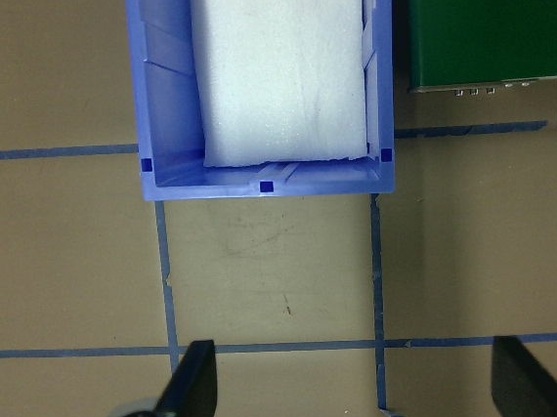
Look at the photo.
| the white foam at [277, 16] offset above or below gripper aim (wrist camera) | Up: 19 cm. |
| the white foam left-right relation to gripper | Left. |
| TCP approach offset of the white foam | 30 cm. |
